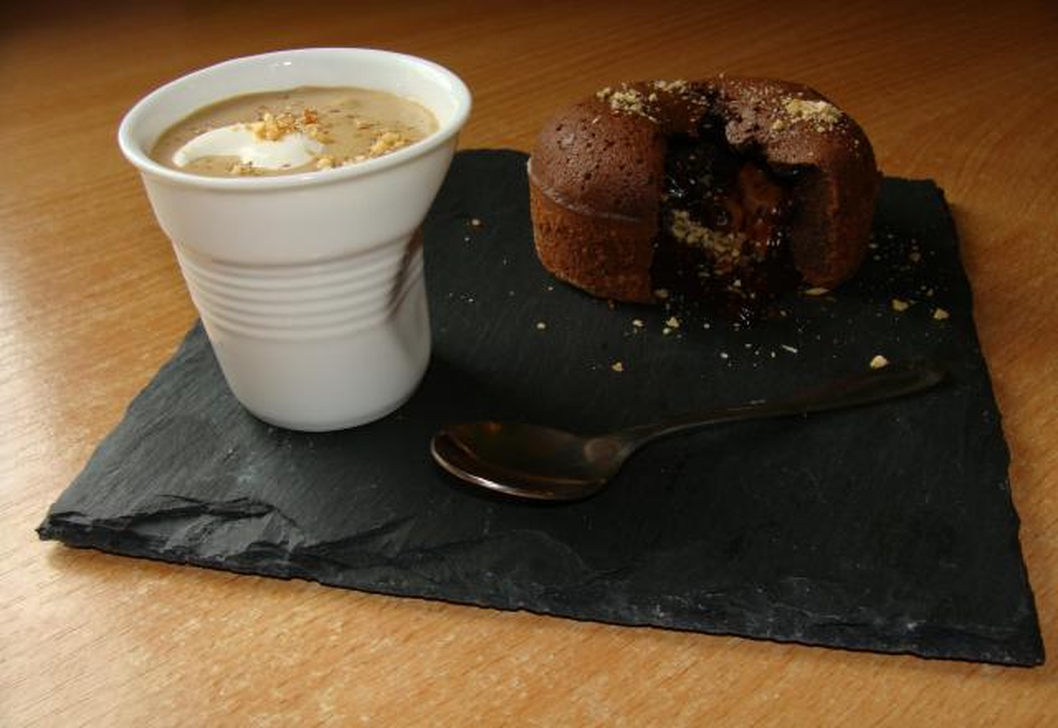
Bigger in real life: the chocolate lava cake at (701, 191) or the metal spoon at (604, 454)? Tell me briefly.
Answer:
That's the metal spoon.
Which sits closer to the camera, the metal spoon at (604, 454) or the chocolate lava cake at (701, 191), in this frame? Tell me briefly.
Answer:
Pretty sure it's the metal spoon.
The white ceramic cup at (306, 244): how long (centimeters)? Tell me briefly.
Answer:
About 8.8 centimeters, I think.
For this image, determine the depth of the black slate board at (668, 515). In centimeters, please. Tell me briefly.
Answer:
I'd say 38.2 centimeters.
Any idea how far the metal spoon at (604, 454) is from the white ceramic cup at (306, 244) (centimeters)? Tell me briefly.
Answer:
Around 8.4 centimeters, point to point.
